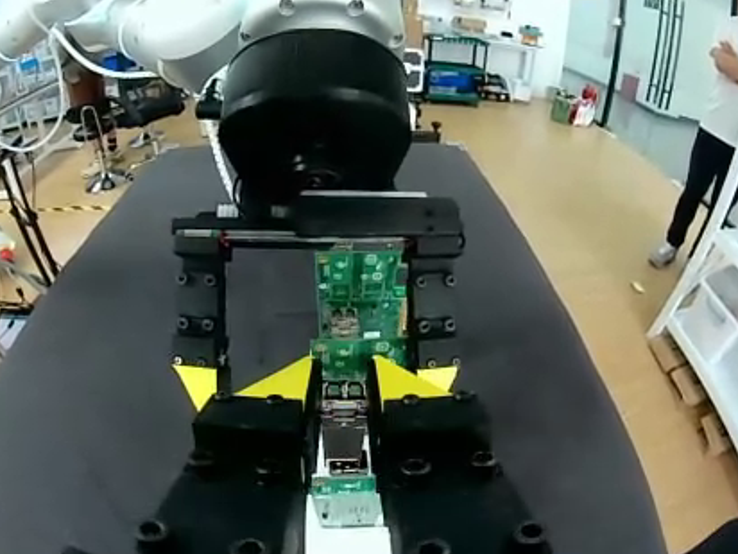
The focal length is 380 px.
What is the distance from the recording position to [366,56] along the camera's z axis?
0.102 m

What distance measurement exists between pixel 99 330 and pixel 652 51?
4.391m

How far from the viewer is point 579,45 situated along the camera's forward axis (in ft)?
11.210

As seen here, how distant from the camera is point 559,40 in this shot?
3.543 meters

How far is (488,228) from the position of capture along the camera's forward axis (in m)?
0.547

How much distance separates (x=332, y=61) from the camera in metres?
0.098

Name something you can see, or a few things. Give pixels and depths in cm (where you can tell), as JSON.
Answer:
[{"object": "green card", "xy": [355, 309]}, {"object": "module", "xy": [343, 461], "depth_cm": 13.4}]

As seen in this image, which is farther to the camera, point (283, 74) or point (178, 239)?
point (178, 239)

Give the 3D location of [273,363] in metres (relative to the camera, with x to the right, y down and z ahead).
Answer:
(-0.092, 0.086, 0.356)

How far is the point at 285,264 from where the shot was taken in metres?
0.467

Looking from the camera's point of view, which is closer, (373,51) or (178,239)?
(373,51)

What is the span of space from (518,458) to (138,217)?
2.006 feet

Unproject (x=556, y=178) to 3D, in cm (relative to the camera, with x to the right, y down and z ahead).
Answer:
(131.4, -64.9, 234.9)

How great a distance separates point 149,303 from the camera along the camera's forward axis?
39.8 cm

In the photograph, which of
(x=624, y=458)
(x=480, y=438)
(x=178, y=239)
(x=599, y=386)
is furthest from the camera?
(x=599, y=386)

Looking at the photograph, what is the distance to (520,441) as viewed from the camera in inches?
11.62

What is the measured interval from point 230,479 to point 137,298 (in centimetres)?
41.8

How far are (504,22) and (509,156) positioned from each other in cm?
219.3
